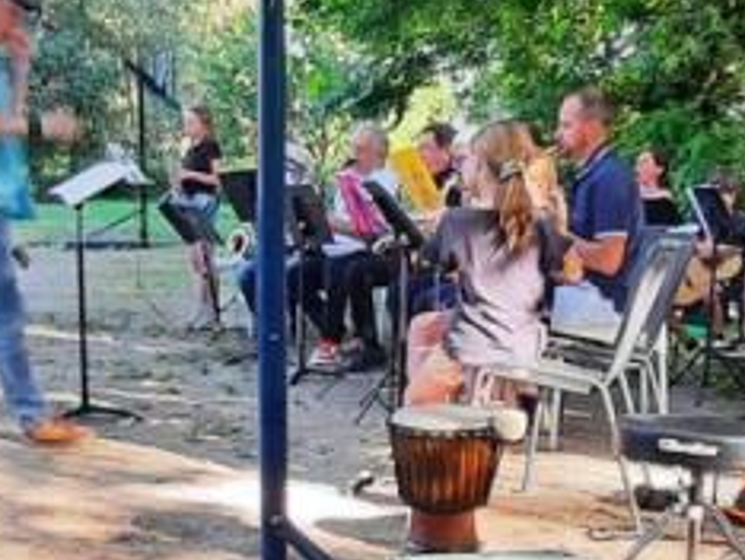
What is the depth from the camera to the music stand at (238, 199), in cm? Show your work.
Edges: (240, 167), (240, 223)
Actual size parallel to the image plane ≈ 35.4 cm
Size in pixels = 223 − 167 = 56 px
Focal length ≈ 1480 px
Distance from the camera = focal length × actual size / size in pixels = 1480 × 35.4 / 56 = 935.6 cm
